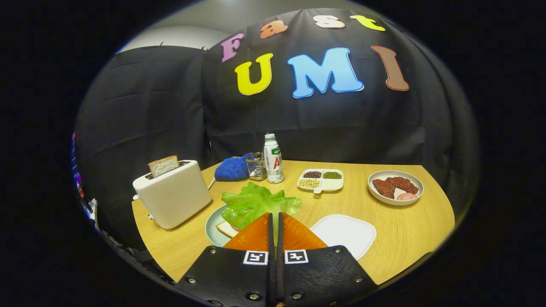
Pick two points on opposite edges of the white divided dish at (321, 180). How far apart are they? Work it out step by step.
Actual size ≈ 16.0 cm
Opposite edges: (297, 181), (344, 181)
Size in pixels = 344 - 297 = 47 px
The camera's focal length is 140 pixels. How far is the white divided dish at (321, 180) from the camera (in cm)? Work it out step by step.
Distance = focal length · actual size / size in pixels = 140 · 16.0 / 47 = 47.7 cm
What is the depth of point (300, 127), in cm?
67.6
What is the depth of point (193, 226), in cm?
28.3
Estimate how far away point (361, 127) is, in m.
0.52
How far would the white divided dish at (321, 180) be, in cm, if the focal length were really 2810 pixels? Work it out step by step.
Distance = focal length · actual size / size in pixels = 2810 · 16.0 / 47 = 956.6 cm
